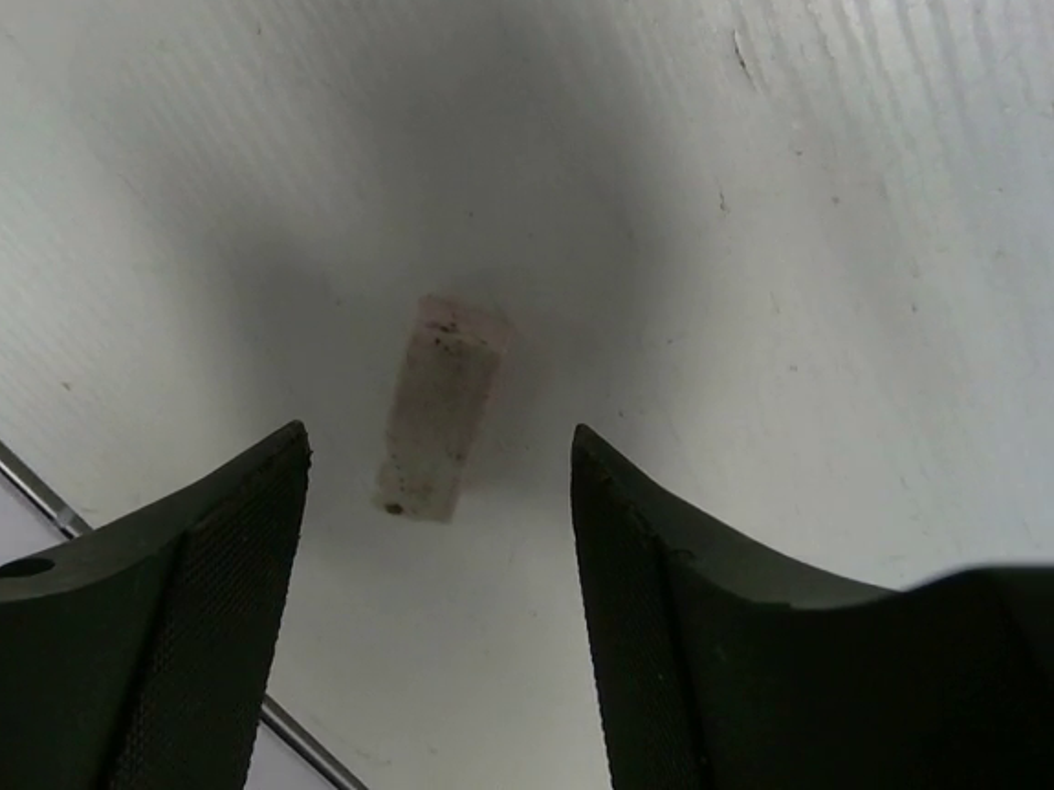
width of the beige eraser (cm) ... 1.8
depth of the beige eraser (cm) ... 14.2
